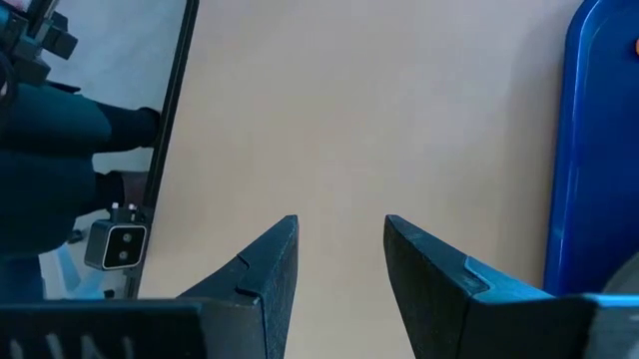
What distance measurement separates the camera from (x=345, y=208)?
0.300 metres

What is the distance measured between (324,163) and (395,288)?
22.2 centimetres

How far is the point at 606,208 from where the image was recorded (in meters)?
0.234

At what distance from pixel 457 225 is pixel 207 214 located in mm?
244

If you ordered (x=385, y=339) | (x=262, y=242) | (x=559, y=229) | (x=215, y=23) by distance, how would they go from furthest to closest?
(x=215, y=23), (x=385, y=339), (x=559, y=229), (x=262, y=242)

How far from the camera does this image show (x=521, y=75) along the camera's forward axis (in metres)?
0.272

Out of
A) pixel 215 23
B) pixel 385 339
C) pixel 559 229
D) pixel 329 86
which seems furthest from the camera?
pixel 215 23

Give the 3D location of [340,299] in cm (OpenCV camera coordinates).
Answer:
(2.1, 10.9, 29.1)

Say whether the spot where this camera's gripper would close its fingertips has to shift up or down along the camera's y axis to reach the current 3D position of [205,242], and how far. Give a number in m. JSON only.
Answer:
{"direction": "down", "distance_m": 0.049}

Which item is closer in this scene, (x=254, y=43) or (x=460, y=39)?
(x=460, y=39)

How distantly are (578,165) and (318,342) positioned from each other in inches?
10.20

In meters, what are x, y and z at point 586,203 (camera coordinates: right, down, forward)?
(0.201, 0.019, 0.239)

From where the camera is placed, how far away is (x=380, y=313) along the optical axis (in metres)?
0.281

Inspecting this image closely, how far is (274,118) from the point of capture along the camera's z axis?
0.334m

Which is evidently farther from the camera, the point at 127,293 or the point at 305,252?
the point at 127,293

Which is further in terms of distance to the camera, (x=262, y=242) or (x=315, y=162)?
(x=315, y=162)

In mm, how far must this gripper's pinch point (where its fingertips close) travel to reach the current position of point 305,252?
205

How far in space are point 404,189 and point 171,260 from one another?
255 mm

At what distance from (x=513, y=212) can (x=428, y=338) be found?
227mm

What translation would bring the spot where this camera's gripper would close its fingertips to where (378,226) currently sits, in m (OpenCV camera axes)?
(0.044, 0.025, 0.181)

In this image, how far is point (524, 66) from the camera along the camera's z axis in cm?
27.2

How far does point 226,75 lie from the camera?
358 mm

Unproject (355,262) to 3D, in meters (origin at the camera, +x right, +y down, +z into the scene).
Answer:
(0.035, 0.076, 0.292)

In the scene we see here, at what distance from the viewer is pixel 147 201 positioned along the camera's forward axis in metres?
0.367

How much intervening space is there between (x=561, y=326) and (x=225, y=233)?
32.0 cm

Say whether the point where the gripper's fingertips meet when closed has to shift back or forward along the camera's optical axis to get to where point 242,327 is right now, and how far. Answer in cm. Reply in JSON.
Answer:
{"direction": "back", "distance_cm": 6.3}

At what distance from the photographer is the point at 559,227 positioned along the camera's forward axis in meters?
0.236
